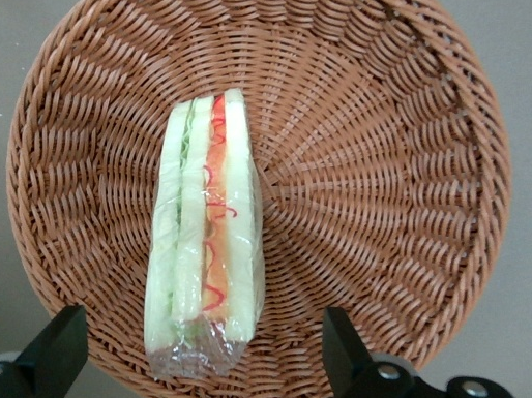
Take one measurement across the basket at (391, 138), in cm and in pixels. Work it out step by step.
True span ~ 29.1 cm
Opposite edges: (26, 274), (483, 73)
Apparent span = sqrt((483 - 26)**2 + (274 - 73)**2) = 499 px
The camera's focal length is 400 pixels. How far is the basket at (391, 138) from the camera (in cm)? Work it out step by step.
Distance from the camera = focal length * true span / apparent span = 400 * 29.1 / 499 = 23.3 cm
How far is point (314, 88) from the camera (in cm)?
25.8
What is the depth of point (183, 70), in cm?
26.6
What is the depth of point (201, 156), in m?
0.21
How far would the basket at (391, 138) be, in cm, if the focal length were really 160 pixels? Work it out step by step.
Distance from the camera = focal length * true span / apparent span = 160 * 29.1 / 499 = 9.3 cm
